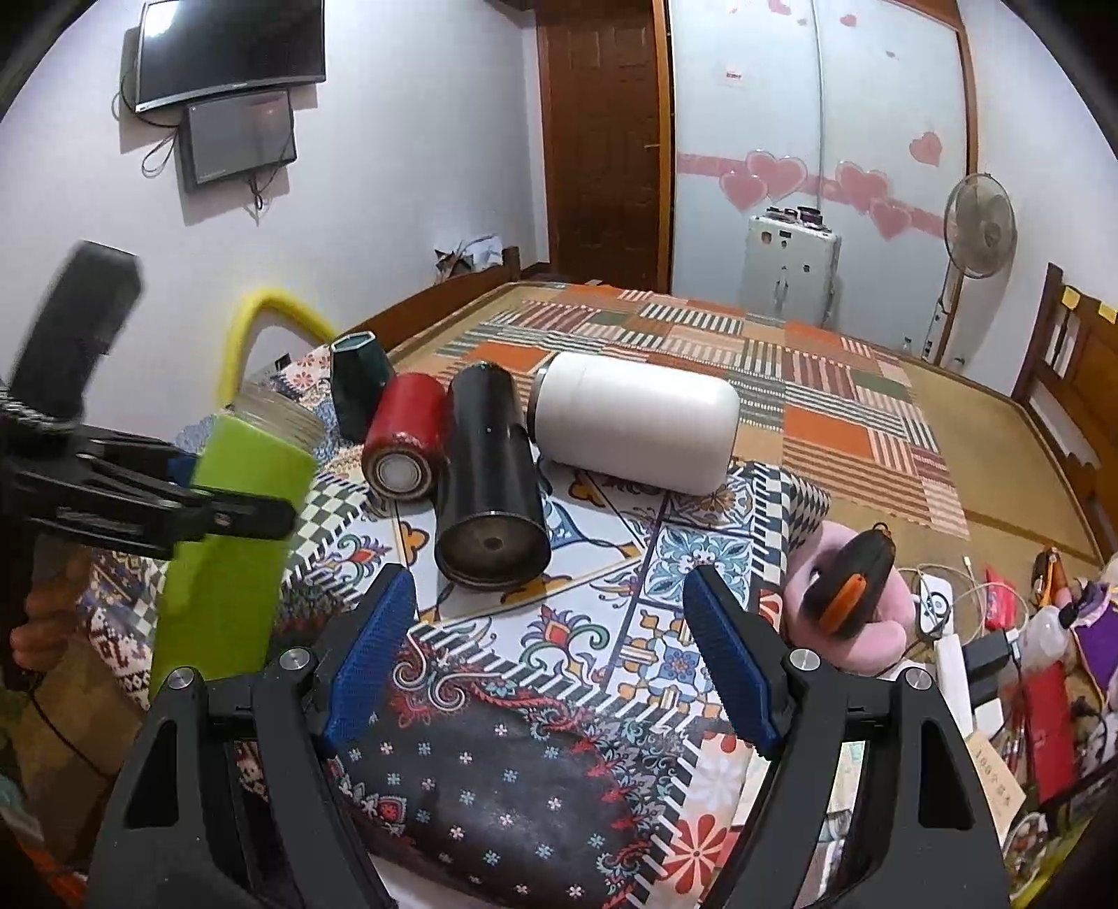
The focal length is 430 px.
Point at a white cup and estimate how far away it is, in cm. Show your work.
Location: (636, 420)
Edge pixels: (530, 399), (734, 443)
Size in pixels = sqrt((734 - 530)^2 + (443 - 399)^2) = 209 px
True size: about 13.9 cm
Distance from the camera = focal length * true size / size in pixels = 430 * 13.9 / 209 = 28.6 cm
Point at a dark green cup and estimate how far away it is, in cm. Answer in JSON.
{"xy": [358, 389], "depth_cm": 36.0}
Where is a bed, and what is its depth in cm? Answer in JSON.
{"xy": [769, 364], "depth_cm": 87.3}
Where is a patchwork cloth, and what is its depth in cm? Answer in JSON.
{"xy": [532, 672], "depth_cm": 20.4}
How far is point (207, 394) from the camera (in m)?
1.043
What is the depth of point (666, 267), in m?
1.921
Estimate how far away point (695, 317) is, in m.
1.104
